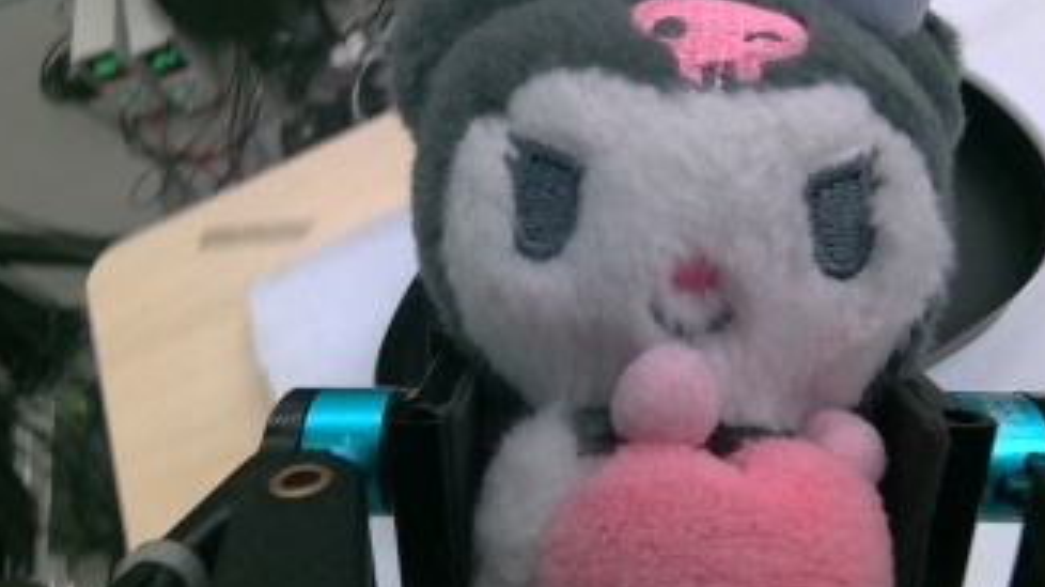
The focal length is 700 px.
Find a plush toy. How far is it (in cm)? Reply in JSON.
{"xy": [687, 139], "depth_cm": 6.7}
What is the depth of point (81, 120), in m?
1.388
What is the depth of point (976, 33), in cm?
36.0
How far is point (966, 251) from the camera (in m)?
0.304
